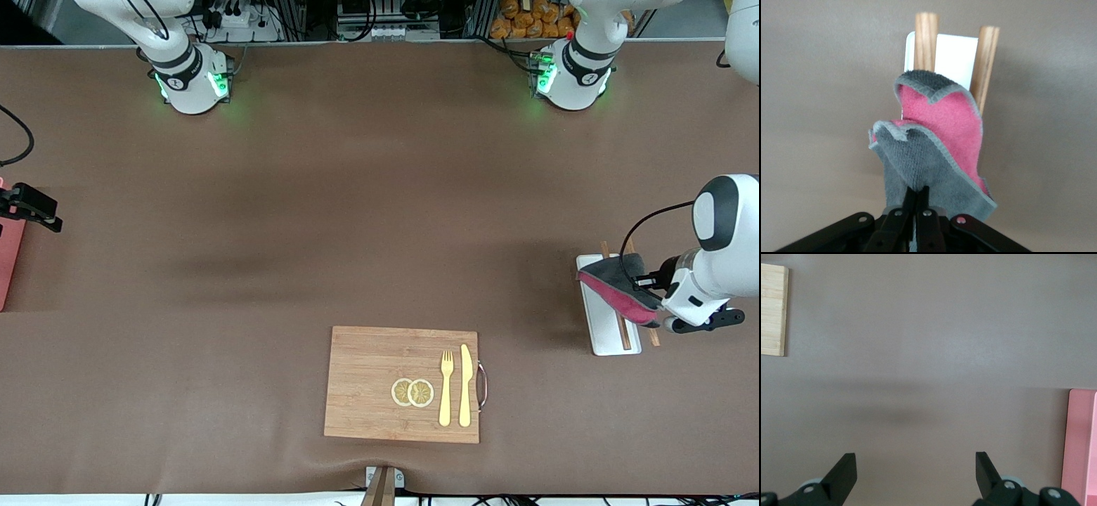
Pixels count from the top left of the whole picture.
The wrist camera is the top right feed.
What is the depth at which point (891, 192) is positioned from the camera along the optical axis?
161 millimetres

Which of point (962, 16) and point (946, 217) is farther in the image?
point (962, 16)

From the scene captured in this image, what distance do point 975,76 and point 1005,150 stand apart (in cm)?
16.9

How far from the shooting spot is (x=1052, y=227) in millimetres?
334

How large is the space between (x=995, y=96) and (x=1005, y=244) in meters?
0.209

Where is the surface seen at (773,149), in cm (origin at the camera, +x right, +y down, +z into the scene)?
(-24.5, 3.4, 31.3)

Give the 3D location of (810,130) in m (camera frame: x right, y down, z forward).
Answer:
(-0.177, 0.003, 0.299)

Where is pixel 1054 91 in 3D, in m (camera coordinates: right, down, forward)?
(0.162, -0.047, 0.264)

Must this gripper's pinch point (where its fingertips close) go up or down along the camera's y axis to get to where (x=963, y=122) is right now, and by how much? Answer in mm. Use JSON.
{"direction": "up", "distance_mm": 67}

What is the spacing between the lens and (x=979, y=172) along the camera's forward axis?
0.309 metres

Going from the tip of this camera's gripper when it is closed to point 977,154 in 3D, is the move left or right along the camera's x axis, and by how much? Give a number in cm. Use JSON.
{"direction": "right", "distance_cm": 5.0}

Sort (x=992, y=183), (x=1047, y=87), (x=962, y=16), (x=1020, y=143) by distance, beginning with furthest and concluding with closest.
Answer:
(x=992, y=183)
(x=1020, y=143)
(x=1047, y=87)
(x=962, y=16)

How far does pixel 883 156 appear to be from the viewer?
0.152 meters

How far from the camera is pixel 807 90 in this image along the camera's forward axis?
28.0 centimetres

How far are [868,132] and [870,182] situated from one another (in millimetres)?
87

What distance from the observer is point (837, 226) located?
104 millimetres

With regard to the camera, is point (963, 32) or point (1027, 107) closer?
point (963, 32)

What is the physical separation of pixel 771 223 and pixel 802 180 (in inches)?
4.73

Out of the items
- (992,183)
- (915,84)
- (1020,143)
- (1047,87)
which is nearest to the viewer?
(915,84)

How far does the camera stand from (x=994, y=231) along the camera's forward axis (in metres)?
0.101

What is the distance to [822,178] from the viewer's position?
0.327 meters

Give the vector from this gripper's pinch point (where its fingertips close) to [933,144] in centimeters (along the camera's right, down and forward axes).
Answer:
(1.3, -5.1, -2.6)

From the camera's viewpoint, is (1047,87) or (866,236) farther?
(1047,87)

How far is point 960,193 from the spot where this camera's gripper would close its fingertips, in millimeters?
36

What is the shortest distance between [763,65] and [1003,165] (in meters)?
0.362

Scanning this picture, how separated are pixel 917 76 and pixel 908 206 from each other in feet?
0.275

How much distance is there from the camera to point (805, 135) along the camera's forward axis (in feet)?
0.992
